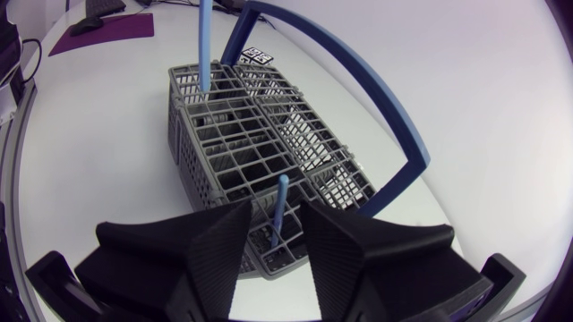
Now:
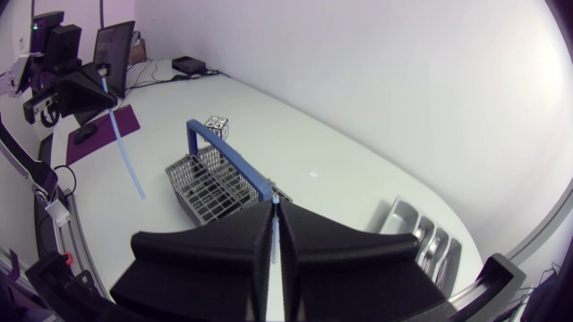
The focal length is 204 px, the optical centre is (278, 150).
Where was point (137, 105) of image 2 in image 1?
[159, 17]
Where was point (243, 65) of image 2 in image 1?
hidden
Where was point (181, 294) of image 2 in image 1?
on the gripper
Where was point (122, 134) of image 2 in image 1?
[129, 36]
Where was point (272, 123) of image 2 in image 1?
[317, 89]
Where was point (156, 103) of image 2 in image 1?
[183, 21]
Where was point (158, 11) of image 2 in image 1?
out of view
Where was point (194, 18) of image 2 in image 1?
out of view
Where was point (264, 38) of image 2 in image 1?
[334, 0]
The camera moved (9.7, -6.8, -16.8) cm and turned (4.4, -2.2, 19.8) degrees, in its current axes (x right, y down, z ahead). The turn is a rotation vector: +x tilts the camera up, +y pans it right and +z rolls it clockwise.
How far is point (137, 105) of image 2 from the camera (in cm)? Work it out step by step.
Match in image 1: (159, 17)
Lens distortion: too large to triangulate
Depth by eye ≈ 73.7 cm
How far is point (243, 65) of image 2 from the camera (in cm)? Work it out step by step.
Match in image 1: hidden, so can't triangulate
Depth by eye ≈ 95.4 cm
